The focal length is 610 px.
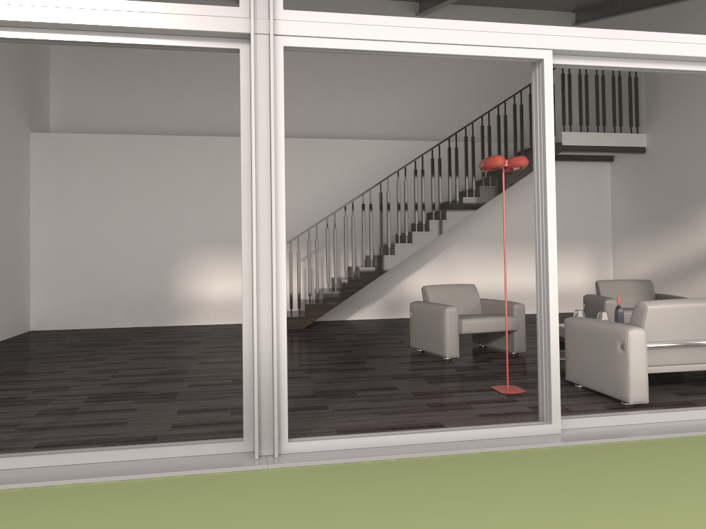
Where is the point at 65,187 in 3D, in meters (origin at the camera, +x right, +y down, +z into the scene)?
(-4.39, -0.82, 9.34)

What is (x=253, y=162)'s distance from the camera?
3.14 meters

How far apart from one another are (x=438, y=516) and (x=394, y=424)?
4.42 feet

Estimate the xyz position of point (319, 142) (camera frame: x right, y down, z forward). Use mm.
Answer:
(-552, -1629, 10081)

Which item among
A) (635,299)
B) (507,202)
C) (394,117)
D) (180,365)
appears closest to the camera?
(180,365)

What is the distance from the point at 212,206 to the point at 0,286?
316 centimetres

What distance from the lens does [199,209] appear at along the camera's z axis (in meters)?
9.69

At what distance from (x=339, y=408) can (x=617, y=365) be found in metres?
1.93

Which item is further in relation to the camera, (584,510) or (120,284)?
(120,284)

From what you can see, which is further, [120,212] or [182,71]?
[182,71]

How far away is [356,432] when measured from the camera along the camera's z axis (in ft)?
11.9

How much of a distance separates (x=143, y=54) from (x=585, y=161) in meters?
7.99

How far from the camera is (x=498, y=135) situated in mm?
9610

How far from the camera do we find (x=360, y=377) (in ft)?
17.3

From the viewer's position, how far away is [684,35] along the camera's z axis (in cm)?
368

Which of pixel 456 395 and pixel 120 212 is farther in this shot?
pixel 120 212

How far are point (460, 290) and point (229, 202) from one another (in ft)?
14.7

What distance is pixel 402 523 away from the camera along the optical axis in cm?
238

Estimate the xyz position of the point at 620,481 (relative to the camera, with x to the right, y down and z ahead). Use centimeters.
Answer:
(122, 110, 279)

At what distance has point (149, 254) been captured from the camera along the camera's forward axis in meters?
9.54

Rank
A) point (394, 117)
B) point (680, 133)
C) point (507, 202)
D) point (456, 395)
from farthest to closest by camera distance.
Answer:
point (394, 117)
point (507, 202)
point (680, 133)
point (456, 395)

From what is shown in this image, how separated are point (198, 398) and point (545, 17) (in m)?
10.5

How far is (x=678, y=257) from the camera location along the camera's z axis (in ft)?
30.6
